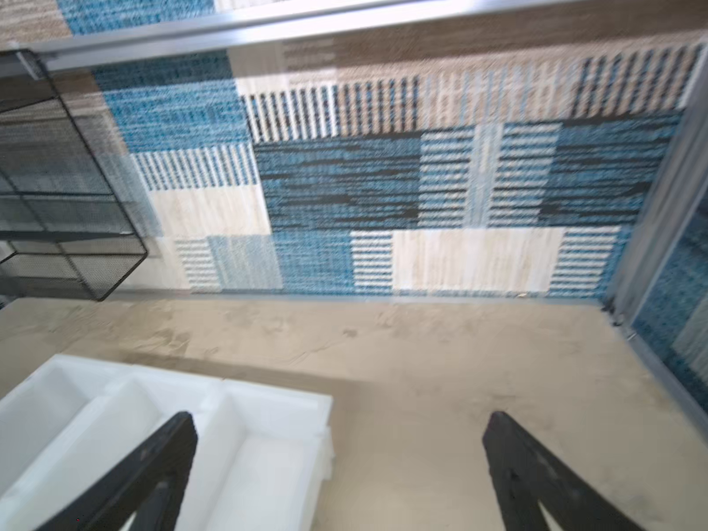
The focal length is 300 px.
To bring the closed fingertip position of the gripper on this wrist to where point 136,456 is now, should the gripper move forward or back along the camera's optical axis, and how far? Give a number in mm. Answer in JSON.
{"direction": "back", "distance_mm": 24}

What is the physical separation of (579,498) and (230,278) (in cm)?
56.1

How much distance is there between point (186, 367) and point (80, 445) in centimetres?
15.1

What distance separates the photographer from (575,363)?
39.3cm

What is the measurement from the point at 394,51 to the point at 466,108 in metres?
0.11

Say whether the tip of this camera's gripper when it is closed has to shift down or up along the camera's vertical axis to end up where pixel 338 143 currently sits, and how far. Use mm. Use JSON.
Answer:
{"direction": "up", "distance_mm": 206}

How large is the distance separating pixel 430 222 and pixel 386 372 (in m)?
0.21

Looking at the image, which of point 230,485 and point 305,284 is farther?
point 305,284

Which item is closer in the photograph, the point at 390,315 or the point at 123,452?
the point at 123,452

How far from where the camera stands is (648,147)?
37.2 centimetres

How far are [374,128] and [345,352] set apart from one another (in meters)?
0.29

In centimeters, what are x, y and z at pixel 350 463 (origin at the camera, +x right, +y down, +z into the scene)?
(-0.4, 19.2, 31.3)

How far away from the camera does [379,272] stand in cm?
51.0

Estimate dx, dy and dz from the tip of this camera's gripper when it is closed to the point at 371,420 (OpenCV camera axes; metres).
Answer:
(0.024, 0.118, 0.253)

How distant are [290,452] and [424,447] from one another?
0.468ft

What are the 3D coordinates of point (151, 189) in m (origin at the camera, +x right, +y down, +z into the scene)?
(-0.334, -0.117, 0.475)

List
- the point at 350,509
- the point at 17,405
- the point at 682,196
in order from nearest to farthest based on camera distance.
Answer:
1. the point at 350,509
2. the point at 17,405
3. the point at 682,196

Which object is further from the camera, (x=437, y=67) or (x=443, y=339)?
(x=443, y=339)

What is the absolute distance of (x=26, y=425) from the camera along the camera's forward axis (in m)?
0.33

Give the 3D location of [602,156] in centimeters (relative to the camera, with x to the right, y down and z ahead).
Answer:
(30.7, -12.7, 38.3)

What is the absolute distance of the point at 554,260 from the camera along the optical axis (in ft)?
1.52

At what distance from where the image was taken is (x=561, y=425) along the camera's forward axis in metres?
0.33

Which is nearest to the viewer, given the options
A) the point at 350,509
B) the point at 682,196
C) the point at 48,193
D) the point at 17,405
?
the point at 350,509

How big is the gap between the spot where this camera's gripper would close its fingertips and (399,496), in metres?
0.25

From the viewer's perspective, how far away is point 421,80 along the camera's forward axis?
1.174ft

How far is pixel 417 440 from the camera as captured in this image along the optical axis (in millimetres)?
328

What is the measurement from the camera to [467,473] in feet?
0.99
